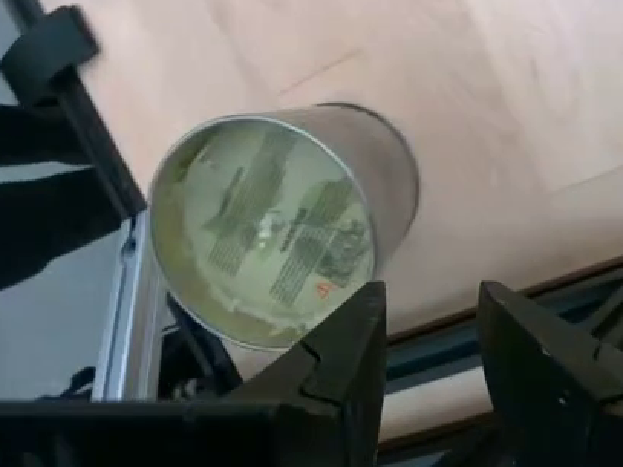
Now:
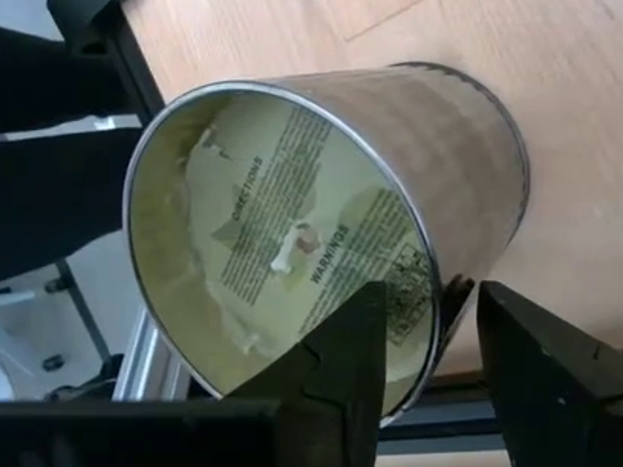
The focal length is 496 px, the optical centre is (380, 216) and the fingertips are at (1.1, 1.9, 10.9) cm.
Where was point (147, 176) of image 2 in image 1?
[164, 182]
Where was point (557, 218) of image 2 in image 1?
[439, 207]
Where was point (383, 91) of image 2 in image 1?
[328, 119]
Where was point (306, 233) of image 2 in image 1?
[277, 217]
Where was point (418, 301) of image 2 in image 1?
[357, 253]
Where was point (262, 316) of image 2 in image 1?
[242, 283]
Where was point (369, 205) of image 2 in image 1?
[320, 193]
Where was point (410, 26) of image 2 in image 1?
[326, 83]
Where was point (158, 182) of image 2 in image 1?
[169, 190]
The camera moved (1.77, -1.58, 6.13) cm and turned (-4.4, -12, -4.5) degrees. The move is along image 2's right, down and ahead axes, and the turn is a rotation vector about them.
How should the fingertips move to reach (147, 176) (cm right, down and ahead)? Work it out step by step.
In image 1: (164, 182)
Lens distortion: small
With the camera's turn undone = (164, 182) rotated by (4.4, 12, 4.5) degrees = (282, 135)
Shift in x = 282 - 147 = 135 px
Pixels from centre = 282 - 380 = -98 px
Depth = (focal length * move right - pixels from centre * move ahead) / shift = (496 * 1.77 - (-98) * 6.13) / 135 = (877.92 - (-600.74)) / 135 = 1478.66 / 135 = 11.0 cm
Right of the camera = (x - centre x) * depth / focal length = (147 - 380) * 11.0 / 496 = -5.2 cm
Down from the camera = (y - centre y) * depth / focal length = (176 - 216) * 11.0 / 496 = -0.9 cm
From the fingertips = (right, down, depth) - fingertips = (-5.2, -0.9, 11.0) - (1.1, 1.9, 10.9) = (-6.3, -2.8, 0.1) cm
If I closed now, would that point be between the fingertips? no
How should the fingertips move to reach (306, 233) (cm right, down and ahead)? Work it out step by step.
In image 1: (277, 217)
Lens distortion: small
With the camera's turn undone = (277, 217) rotated by (4.4, 12, 4.5) degrees = (384, 175)
Shift in x = 384 - 306 = 78 px
Pixels from centre = 384 - 380 = 4 px
Depth = (focal length * move right - pixels from centre * move ahead) / shift = (496 * 1.77 - 4 * 6.13) / 78 = (877.92 - 24.52) / 78 = 853.4 / 78 = 10.9 cm
Right of the camera = (x - centre x) * depth / focal length = (306 - 380) * 10.9 / 496 = -1.6 cm
Down from the camera = (y - centre y) * depth / focal length = (233 - 216) * 10.9 / 496 = 0.4 cm
From the fingertips = (right, down, depth) - fingertips = (-1.6, 0.4, 10.9) - (1.1, 1.9, 10.9) = (-2.7, -1.5, 0.0) cm
If I closed now, would that point be between the fingertips? maybe
